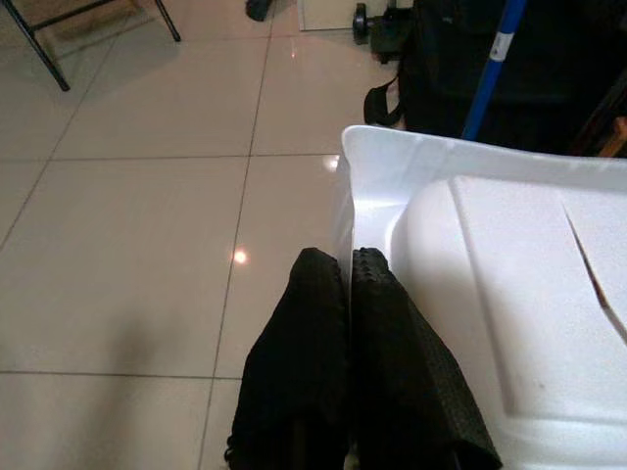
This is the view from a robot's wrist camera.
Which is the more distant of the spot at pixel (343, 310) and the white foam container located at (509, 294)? Comparing the spot at pixel (343, 310) with the white foam container located at (509, 294), the object at greater depth is the white foam container located at (509, 294).
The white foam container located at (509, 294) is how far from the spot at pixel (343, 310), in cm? distance from the spot at pixel (343, 310) to the white foam container located at (509, 294) is roughly 5.2 cm
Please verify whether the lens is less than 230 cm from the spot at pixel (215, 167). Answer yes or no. Yes.
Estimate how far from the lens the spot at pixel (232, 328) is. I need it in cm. The distance from the camera to the spot at pixel (232, 328) is 72.1 cm.
